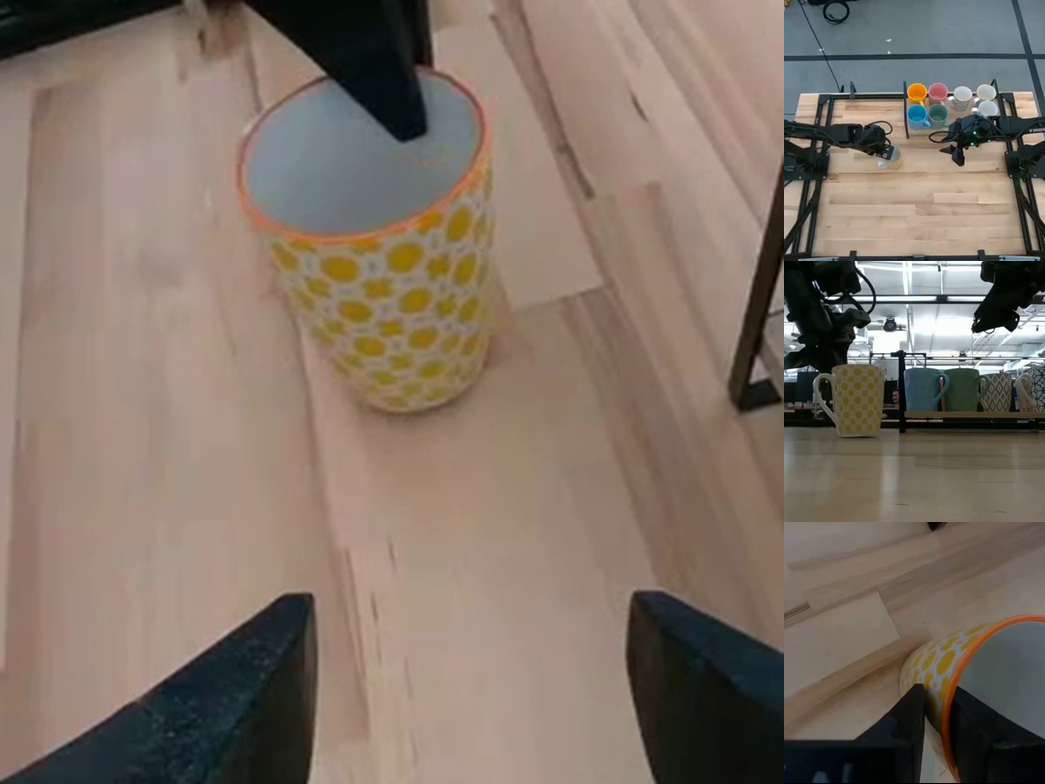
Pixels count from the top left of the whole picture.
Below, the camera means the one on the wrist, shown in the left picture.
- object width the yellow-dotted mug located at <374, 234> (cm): 8.0
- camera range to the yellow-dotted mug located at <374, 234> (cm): 26.5
